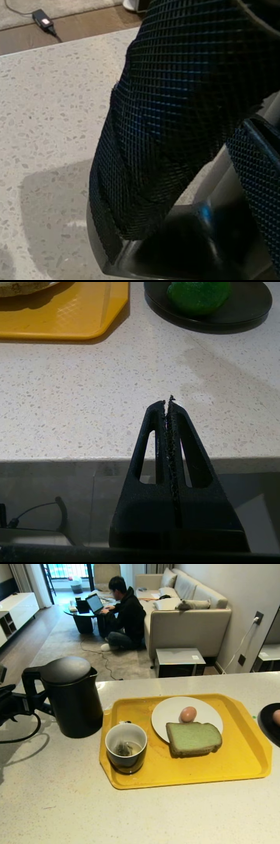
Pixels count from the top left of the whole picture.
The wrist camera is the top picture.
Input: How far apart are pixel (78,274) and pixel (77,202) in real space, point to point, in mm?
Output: ~43 millimetres
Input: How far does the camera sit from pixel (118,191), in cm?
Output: ~12 centimetres
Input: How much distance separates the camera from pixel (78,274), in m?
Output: ~0.21 metres
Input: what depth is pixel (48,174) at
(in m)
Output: ~0.24 metres
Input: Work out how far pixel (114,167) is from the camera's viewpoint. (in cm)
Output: ~12 centimetres
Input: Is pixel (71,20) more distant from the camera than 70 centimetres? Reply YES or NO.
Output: YES
